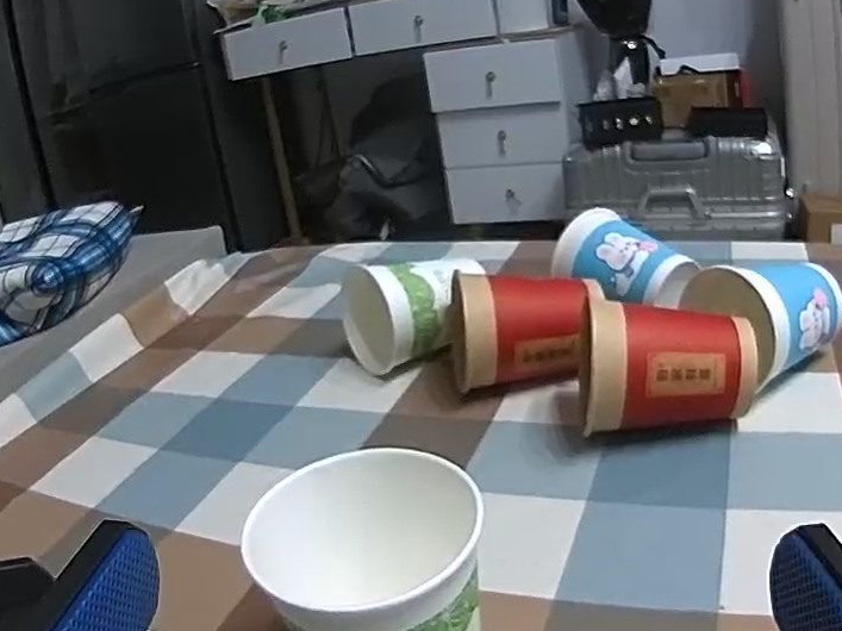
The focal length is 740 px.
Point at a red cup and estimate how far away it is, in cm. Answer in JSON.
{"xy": [655, 368], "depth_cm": 32.7}
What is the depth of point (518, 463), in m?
0.352
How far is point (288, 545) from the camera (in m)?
0.209
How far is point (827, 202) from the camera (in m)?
1.443
